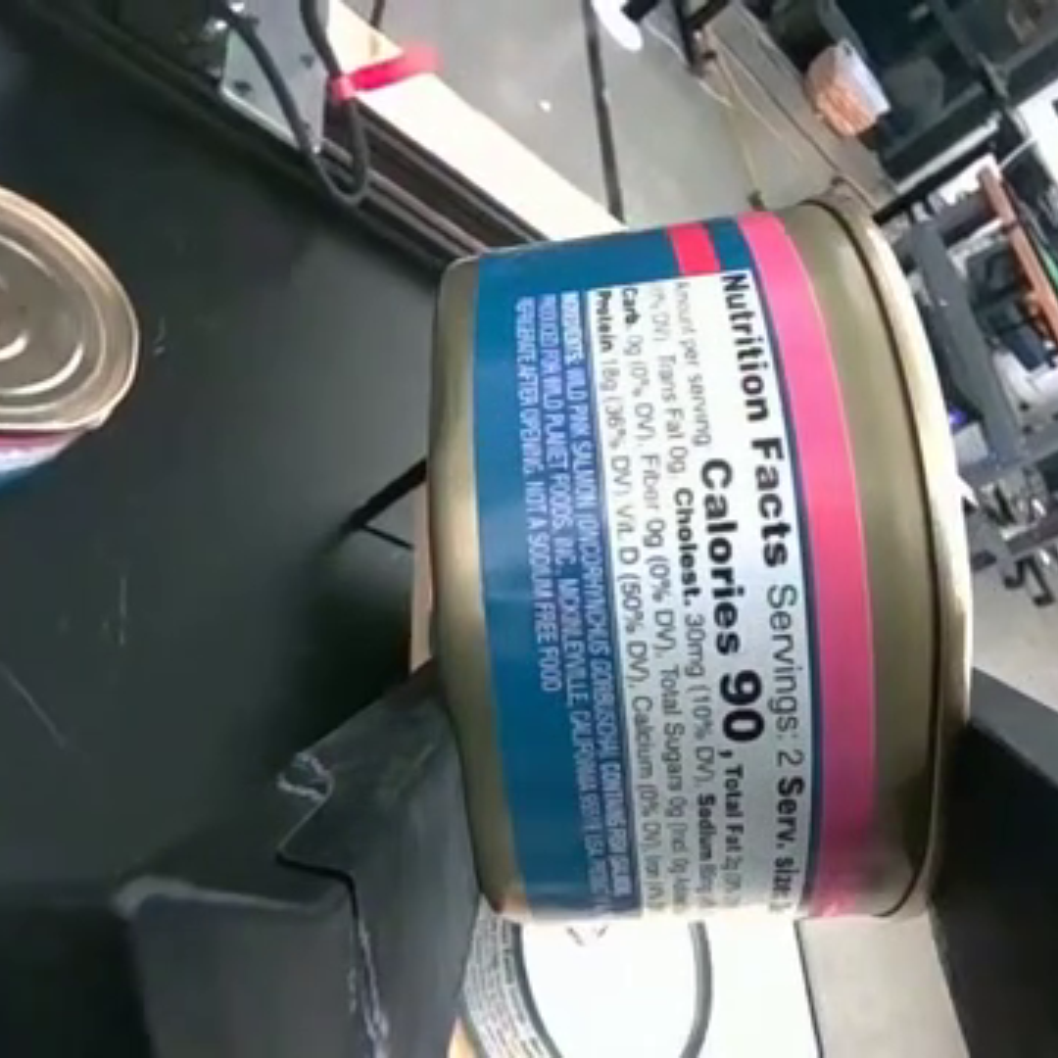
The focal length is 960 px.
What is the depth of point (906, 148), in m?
4.90
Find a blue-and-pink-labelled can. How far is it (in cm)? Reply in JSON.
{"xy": [700, 530], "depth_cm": 8.0}
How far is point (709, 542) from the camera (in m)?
0.08
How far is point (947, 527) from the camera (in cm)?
8.0
